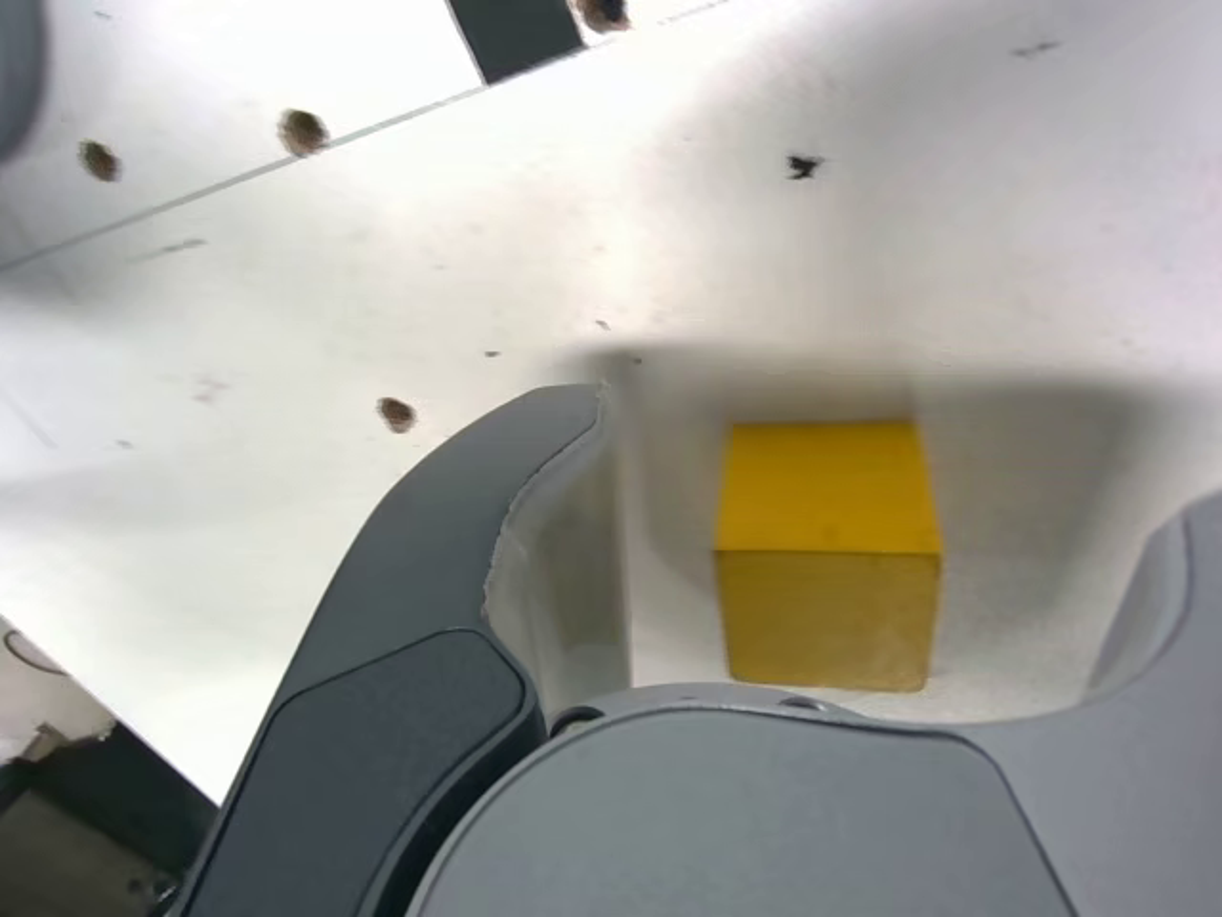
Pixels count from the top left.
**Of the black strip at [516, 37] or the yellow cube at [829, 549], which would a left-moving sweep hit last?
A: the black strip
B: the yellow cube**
A: the black strip

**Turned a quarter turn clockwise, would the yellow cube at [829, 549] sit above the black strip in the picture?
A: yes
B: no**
B: no

